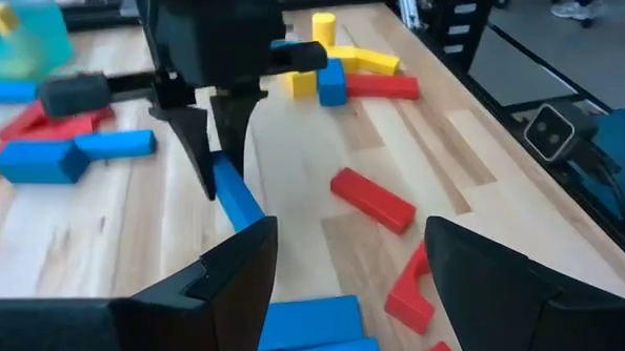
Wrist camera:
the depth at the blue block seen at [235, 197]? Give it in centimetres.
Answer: 23.2 centimetres
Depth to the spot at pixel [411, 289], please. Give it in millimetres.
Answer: 220 millimetres
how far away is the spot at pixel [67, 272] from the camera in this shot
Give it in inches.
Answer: 10.4 inches
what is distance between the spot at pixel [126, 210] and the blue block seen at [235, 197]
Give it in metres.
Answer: 0.135 metres
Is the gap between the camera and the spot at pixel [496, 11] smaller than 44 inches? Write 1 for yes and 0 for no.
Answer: 0
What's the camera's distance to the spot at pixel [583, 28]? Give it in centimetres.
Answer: 230.6 centimetres
